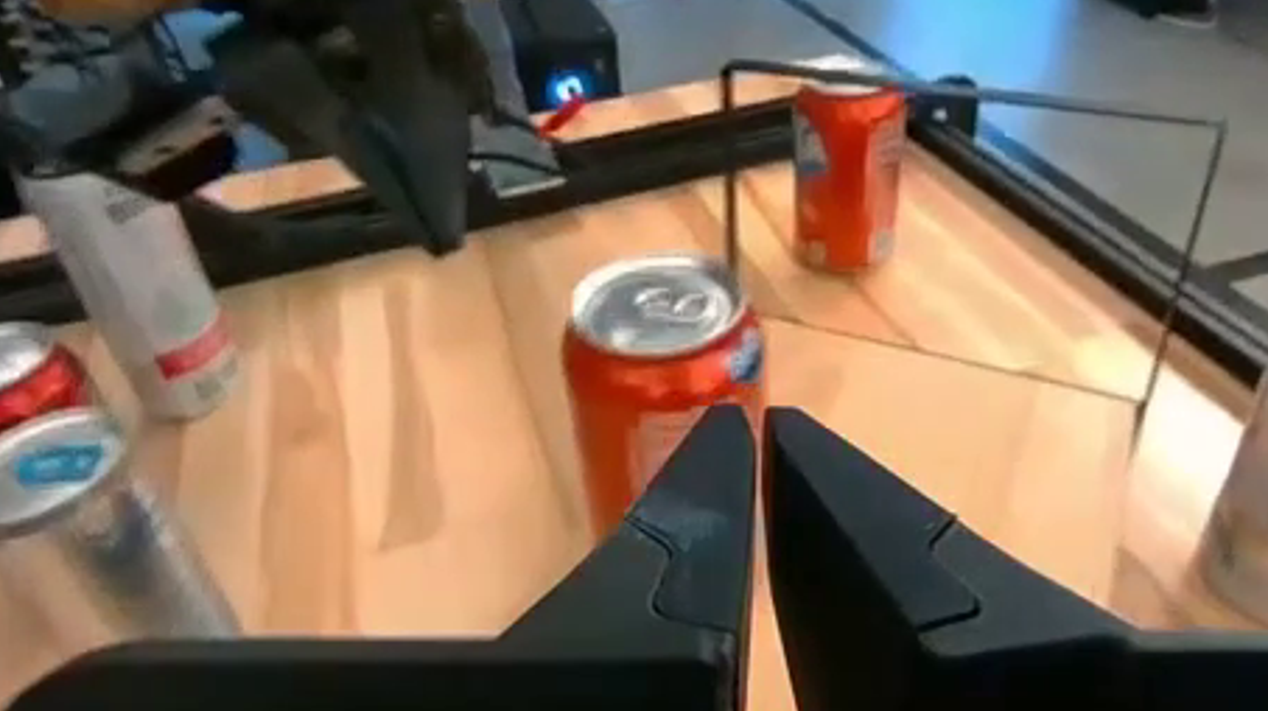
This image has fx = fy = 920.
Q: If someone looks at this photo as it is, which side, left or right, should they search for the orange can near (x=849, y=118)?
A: right
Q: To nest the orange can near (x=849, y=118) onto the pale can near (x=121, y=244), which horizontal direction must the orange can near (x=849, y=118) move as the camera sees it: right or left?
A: left
